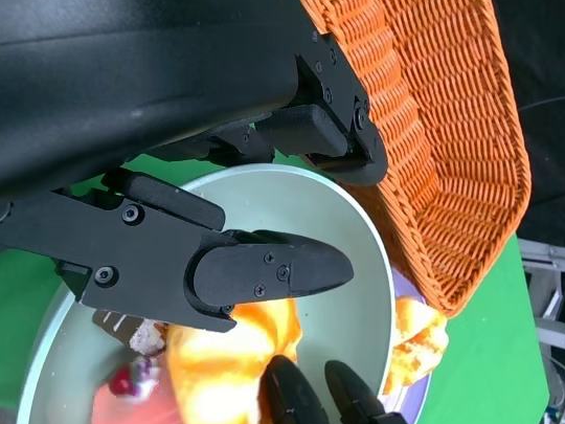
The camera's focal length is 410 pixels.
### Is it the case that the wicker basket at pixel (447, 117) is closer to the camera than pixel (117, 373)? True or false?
false

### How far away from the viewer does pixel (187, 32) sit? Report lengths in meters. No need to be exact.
around 0.08 m

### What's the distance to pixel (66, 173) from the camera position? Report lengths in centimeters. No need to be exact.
around 7 cm

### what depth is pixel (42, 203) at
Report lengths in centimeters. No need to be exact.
around 8 cm

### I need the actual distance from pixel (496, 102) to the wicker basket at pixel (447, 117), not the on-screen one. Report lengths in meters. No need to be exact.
around 0.05 m

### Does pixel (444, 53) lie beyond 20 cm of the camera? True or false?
true

